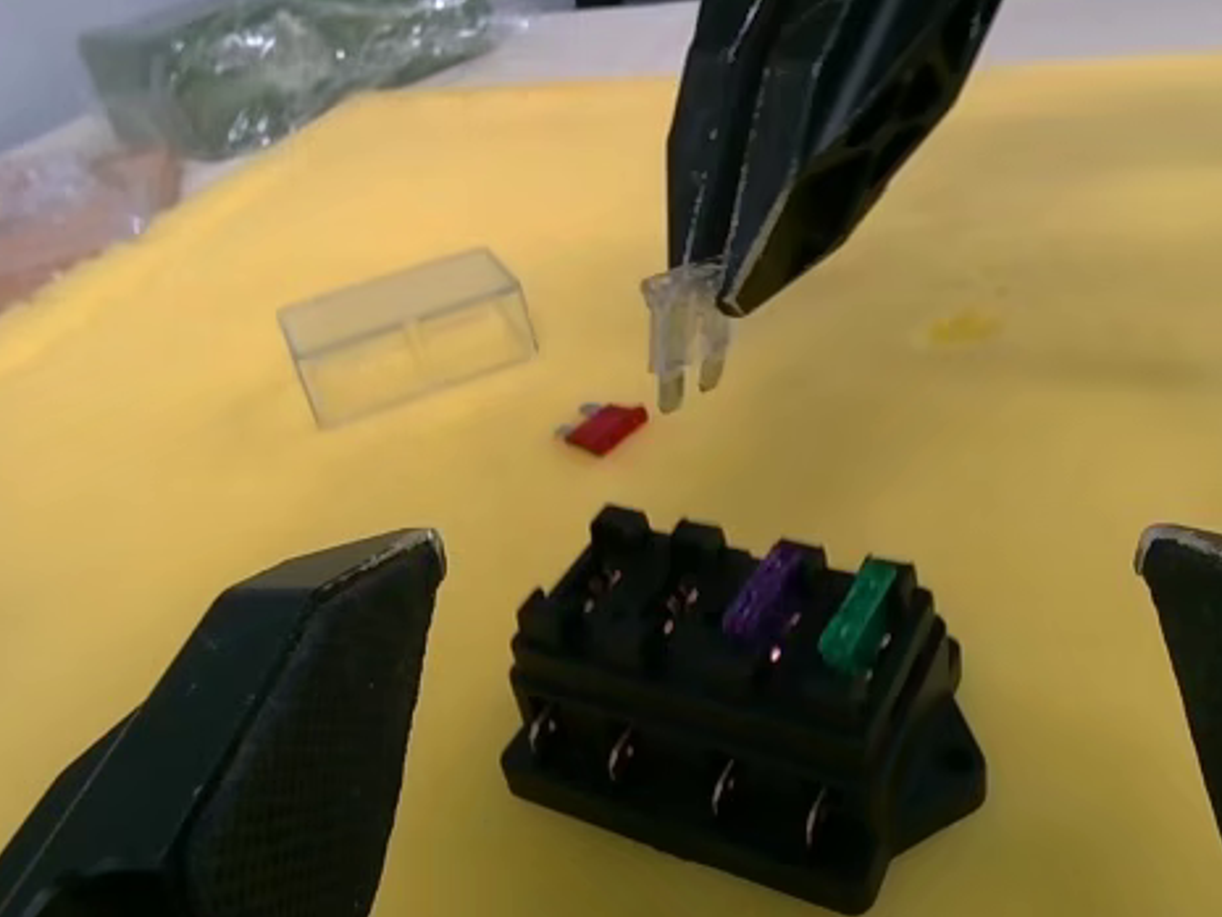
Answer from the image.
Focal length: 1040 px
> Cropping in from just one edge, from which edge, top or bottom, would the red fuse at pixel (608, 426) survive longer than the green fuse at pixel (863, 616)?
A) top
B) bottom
B)
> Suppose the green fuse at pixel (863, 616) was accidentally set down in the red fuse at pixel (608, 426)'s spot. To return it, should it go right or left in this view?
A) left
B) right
B)
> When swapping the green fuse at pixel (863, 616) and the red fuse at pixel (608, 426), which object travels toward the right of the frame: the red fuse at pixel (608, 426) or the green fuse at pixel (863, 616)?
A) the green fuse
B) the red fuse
B)
